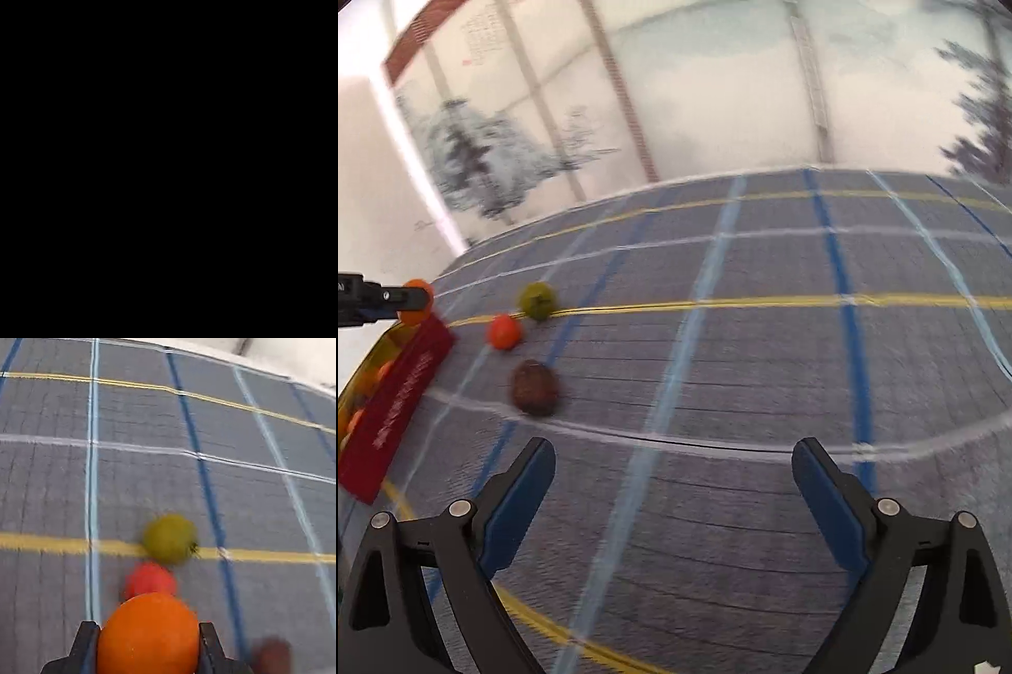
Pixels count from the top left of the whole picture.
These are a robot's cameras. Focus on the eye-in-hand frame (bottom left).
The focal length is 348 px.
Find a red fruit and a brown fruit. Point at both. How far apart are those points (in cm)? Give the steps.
Red fruit: pixel (149, 580), depth ≈ 21.8 cm
Brown fruit: pixel (271, 656), depth ≈ 20.9 cm
Gap in the image plane ≈ 9.5 cm
Depth gap = 21.8 - 20.9 = 0.9 cm
Total distance = √(gap in the image plane² + depth gap²) = √(9.5² + 0.9²) = 9.5 cm
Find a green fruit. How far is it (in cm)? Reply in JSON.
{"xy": [170, 538], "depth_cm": 23.8}
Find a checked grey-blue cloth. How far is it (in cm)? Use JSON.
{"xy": [87, 430], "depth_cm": 31.8}
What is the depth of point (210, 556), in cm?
27.3
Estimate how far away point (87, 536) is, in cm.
25.5
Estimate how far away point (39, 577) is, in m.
0.229
